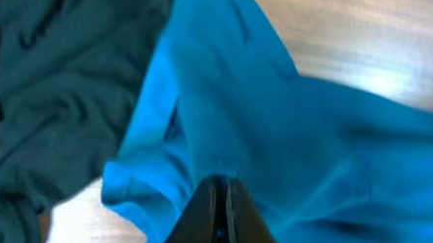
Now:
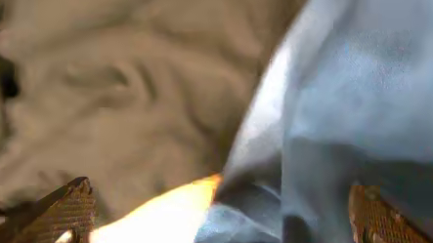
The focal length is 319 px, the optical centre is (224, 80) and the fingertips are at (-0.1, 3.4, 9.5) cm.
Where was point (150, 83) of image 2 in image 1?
[80, 105]
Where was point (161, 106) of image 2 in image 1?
[89, 118]
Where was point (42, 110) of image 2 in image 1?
[16, 127]
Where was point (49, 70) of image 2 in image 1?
[20, 103]
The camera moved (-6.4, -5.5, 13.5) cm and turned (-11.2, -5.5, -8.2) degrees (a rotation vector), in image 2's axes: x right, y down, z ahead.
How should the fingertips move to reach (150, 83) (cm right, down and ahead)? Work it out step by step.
Match in image 1: (80, 105)
Lens distortion: small
Without the rotation = (80, 105) rotated by (11.2, 5.5, 8.2) degrees = (117, 25)
Shift in y = 25 − 83 = -58 px
Pixels from centre = 25 − 80 = -55 px
Depth = (focal length × move down − pixels from centre × move ahead) / shift = (319 × (-5.5) − (-55) × 13.5) / (-58) = (-1754.5 − (-742.5)) / (-58) = -1012 / (-58) = 17.4 cm
Right of the camera = (x − centre x) × depth / focal length = (150 − 224) × 17.4 / 319 = -4.0 cm
Down from the camera = (y − centre y) × depth / focal length = (83 − 80) × 17.4 / 319 = 0.2 cm
From the fingertips = (right, down, depth) − fingertips = (-4.0, 0.2, 17.4) − (-0.1, 3.4, 9.5) = (-3.9, -3.2, 7.9) cm
Between the fingers? no
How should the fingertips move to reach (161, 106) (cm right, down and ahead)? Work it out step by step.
Match in image 1: (89, 118)
Lens distortion: small
Without the rotation = (89, 118) rotated by (11.2, 5.5, 8.2) degrees = (124, 38)
Shift in y = 38 − 106 = -68 px
Pixels from centre = 38 − 80 = -42 px
Depth = (focal length × move down − pixels from centre × move ahead) / shift = (319 × (-5.5) − (-42) × 13.5) / (-68) = (-1754.5 − (-567)) / (-68) = -1187.5 / (-68) = 17.5 cm
Right of the camera = (x − centre x) × depth / focal length = (161 − 224) × 17.5 / 319 = -3.5 cm
Down from the camera = (y − centre y) × depth / focal length = (106 − 80) × 17.5 / 319 = 1.4 cm
From the fingertips = (right, down, depth) − fingertips = (-3.5, 1.4, 17.5) − (-0.1, 3.4, 9.5) = (-3.4, -2.0, 8.0) cm
Between the fingers? no
